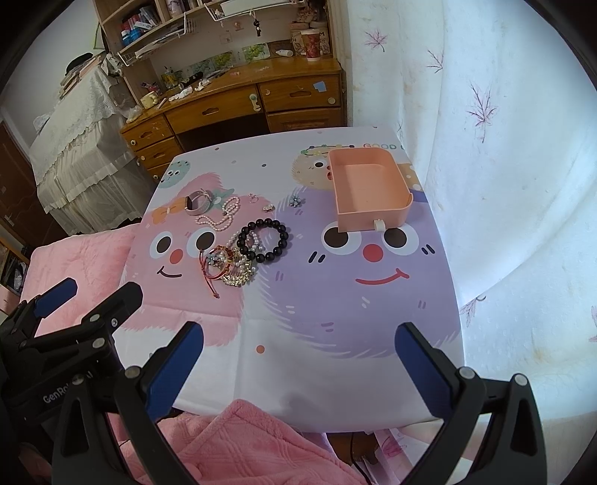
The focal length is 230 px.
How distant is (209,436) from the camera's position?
0.550ft

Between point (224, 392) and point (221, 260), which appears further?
point (221, 260)

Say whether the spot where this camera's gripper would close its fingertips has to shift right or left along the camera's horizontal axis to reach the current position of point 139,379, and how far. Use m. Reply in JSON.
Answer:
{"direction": "left", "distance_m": 0.059}

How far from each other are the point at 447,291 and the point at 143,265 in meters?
0.59

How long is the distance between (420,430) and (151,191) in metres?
1.71

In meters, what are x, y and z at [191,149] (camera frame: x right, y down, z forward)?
(-0.601, -0.592, 1.058)

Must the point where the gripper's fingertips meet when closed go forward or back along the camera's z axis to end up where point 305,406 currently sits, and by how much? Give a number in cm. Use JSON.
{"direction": "forward", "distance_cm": 13.2}

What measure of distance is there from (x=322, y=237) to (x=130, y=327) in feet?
1.36

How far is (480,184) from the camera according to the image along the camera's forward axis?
0.20 m

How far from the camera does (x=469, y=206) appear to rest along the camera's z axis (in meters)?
0.24

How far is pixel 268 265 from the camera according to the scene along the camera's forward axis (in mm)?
369

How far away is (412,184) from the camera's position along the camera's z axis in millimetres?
413

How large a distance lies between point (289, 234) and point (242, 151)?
312mm

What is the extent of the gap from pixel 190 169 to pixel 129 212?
1.20m

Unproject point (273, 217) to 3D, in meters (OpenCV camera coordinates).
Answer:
(-0.049, -0.073, 0.416)

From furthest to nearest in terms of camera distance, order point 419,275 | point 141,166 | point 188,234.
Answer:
1. point 141,166
2. point 188,234
3. point 419,275

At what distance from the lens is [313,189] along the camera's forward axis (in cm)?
43.6

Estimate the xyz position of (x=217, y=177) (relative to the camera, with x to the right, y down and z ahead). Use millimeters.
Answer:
(-199, -192, 503)

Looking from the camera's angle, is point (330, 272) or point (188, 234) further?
point (188, 234)

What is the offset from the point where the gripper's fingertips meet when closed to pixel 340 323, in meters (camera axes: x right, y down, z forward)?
(0.055, 0.057, 0.181)

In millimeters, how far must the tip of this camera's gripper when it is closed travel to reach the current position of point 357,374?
203

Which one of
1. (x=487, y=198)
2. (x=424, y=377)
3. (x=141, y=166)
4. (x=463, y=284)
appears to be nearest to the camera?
(x=424, y=377)

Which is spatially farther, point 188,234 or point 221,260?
point 188,234

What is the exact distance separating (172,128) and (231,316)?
1.07 metres

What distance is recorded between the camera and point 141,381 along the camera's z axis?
0.190ft

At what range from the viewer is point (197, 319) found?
1.117 feet

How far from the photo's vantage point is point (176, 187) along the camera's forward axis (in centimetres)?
51.8
